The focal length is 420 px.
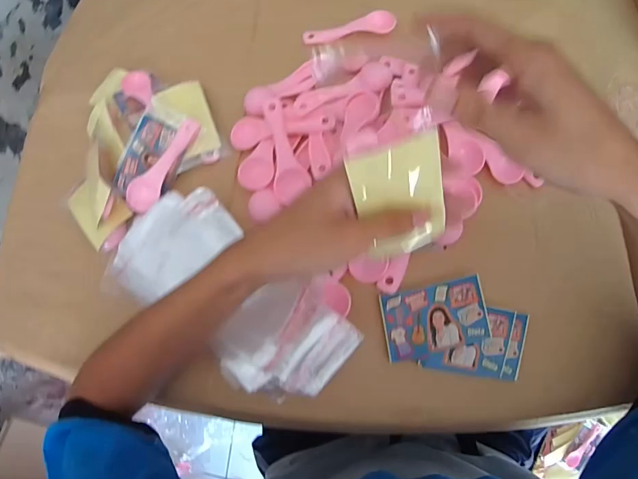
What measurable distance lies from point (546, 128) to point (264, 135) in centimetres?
30.2

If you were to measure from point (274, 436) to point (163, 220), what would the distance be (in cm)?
40.2

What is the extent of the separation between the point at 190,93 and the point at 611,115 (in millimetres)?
406

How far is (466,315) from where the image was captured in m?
0.351

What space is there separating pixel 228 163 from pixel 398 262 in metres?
0.203

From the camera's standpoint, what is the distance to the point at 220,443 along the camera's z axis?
108.5 cm

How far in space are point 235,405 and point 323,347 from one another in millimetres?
92

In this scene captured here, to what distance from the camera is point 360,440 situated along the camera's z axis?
1.861 ft

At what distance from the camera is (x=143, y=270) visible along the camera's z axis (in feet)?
1.258

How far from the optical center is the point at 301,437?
588 millimetres

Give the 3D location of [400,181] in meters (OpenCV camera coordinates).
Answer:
(0.050, -0.035, 0.253)

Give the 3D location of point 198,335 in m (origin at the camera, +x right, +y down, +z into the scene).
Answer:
(-0.089, 0.074, 0.304)

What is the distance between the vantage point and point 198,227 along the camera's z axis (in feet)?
1.268

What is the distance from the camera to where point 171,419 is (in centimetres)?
105.8

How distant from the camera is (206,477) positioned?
1.036 metres

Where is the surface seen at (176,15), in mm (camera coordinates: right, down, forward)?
(-196, -309, 500)

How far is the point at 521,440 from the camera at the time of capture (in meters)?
0.539
